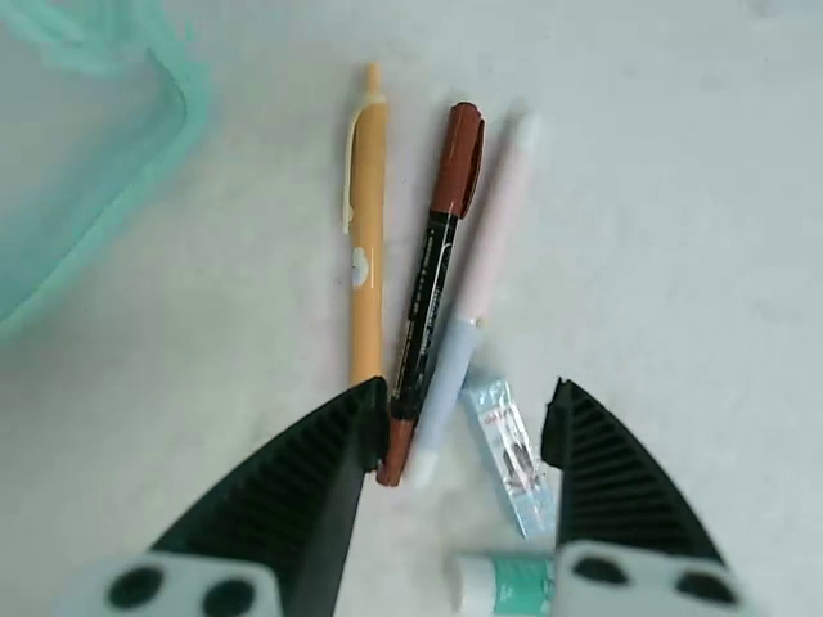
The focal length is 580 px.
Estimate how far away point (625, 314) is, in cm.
22.7
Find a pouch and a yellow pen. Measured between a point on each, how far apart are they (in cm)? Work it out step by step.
Pouch: at (174, 127), depth ≈ 20.2 cm
Yellow pen: at (367, 244), depth ≈ 20.7 cm
Gap in the image plane ≈ 7.8 cm
Depth gap = 20.7 - 20.2 = 0.5 cm
Total distance = sqrt(gap in the image plane^2 + depth gap^2) = sqrt(7.8^2 + 0.5^2) = 7.8 cm
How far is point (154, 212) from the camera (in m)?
0.202
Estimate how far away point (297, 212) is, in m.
0.209
